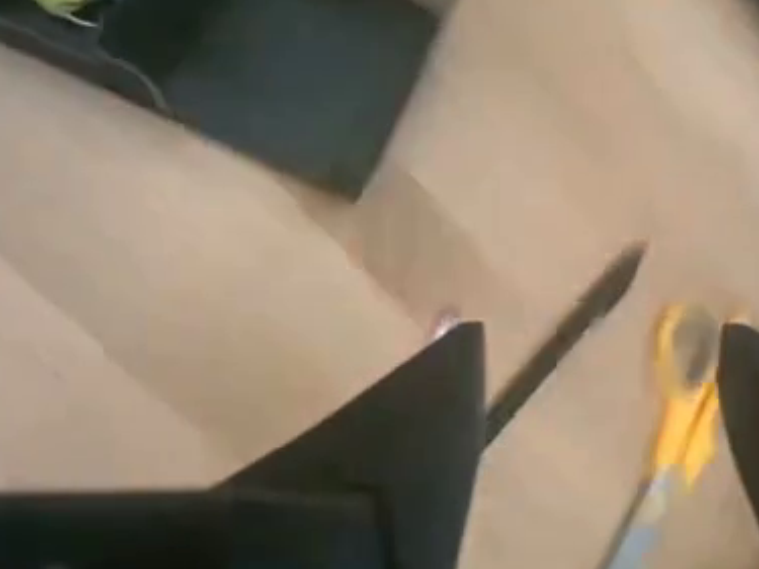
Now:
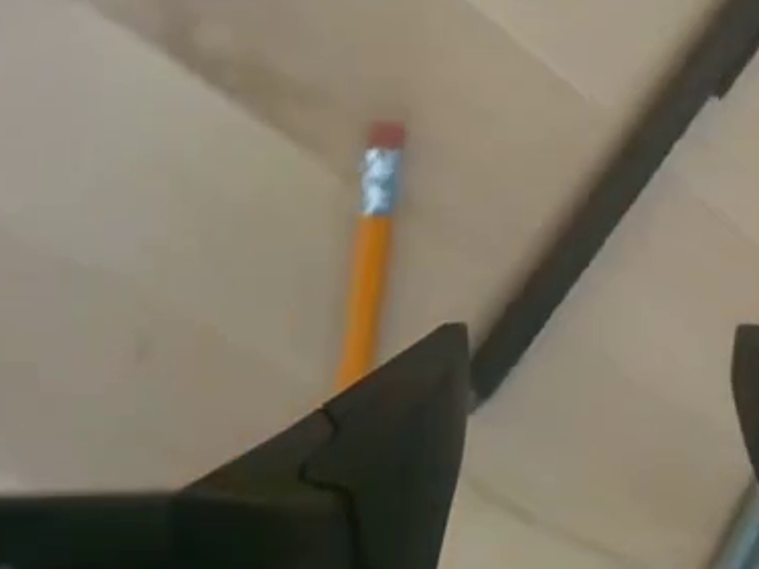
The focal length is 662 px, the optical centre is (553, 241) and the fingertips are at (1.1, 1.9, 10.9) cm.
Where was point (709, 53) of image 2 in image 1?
[597, 298]
